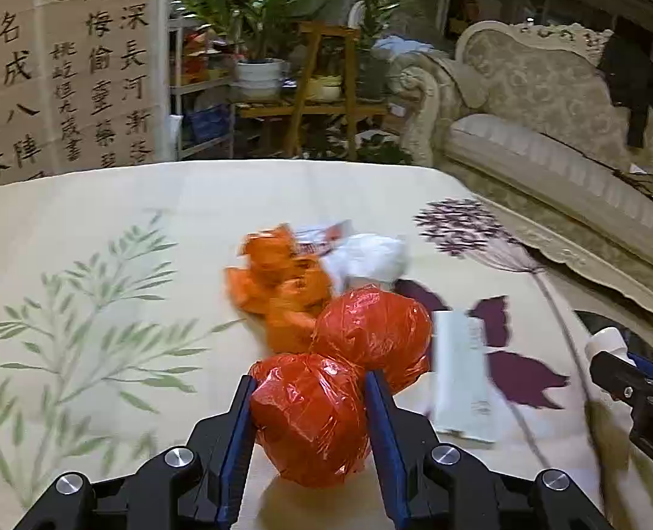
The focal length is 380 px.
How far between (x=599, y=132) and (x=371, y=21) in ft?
4.49

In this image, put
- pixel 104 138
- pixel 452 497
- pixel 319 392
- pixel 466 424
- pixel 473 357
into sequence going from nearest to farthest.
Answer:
1. pixel 452 497
2. pixel 319 392
3. pixel 466 424
4. pixel 473 357
5. pixel 104 138

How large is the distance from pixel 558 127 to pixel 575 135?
0.10 meters

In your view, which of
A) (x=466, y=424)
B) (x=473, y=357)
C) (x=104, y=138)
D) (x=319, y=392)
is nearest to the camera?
(x=319, y=392)

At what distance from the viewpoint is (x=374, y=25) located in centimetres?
112.6

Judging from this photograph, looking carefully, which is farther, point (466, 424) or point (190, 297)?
point (190, 297)

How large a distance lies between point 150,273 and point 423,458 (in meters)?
0.22

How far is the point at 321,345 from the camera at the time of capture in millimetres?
128

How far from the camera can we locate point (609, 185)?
119.1cm

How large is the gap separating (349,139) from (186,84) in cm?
61.7

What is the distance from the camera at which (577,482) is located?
0.473 feet

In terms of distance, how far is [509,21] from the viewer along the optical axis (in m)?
3.97

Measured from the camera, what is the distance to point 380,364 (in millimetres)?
125

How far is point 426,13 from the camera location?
11.228ft

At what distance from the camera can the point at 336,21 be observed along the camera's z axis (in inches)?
57.12

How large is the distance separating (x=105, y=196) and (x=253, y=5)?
97.9 centimetres

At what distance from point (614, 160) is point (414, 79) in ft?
3.88

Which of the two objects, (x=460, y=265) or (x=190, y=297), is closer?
(x=190, y=297)

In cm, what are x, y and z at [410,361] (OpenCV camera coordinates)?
(3.1, 3.5, 13.1)

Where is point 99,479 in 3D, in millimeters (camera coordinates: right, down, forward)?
(-101, 94, 124)

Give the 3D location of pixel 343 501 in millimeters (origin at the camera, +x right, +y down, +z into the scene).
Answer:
(8, 101, 138)

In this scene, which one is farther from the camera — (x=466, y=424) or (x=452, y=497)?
(x=466, y=424)

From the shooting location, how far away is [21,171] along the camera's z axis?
0.64 meters
